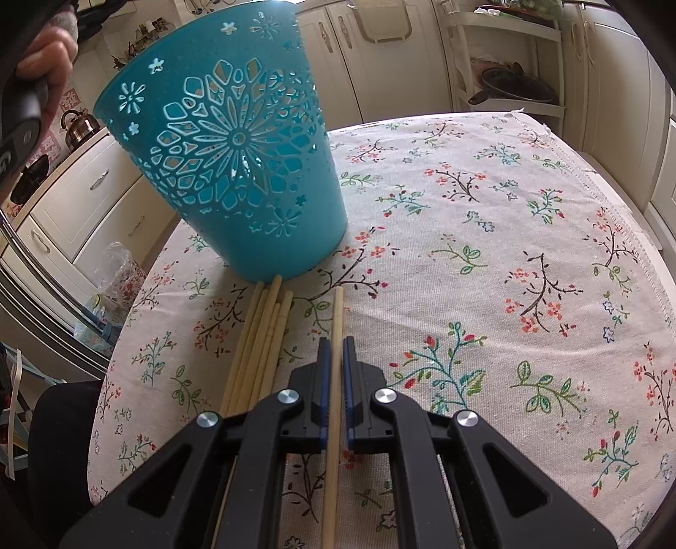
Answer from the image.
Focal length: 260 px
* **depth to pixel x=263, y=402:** 7.4 cm
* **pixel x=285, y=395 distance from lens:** 7.8 cm
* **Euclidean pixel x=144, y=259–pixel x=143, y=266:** 3.8 cm
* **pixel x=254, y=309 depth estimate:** 16.0 cm
